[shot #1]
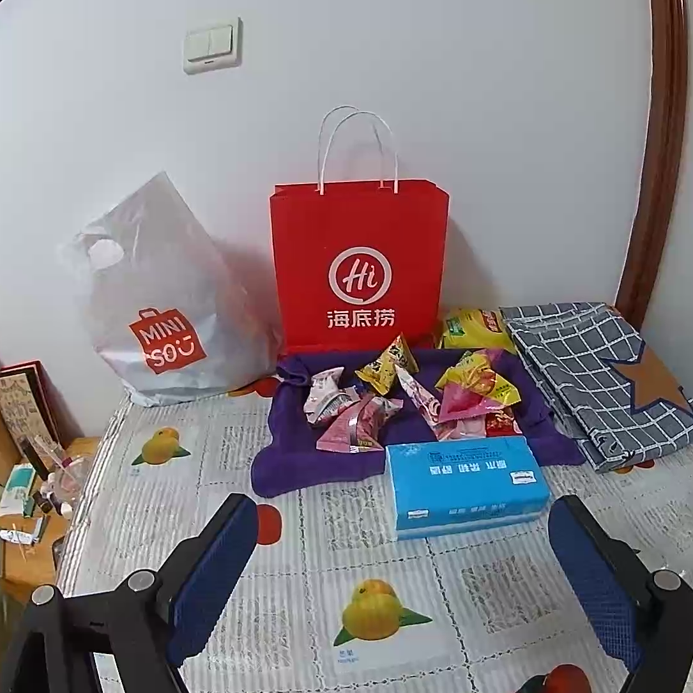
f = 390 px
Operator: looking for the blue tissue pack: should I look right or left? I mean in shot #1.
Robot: Right
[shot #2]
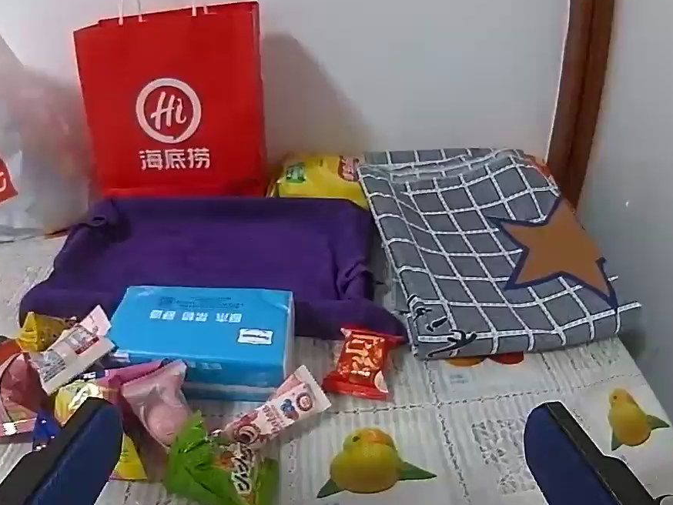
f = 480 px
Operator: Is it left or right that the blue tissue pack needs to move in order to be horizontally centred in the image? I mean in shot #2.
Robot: Right
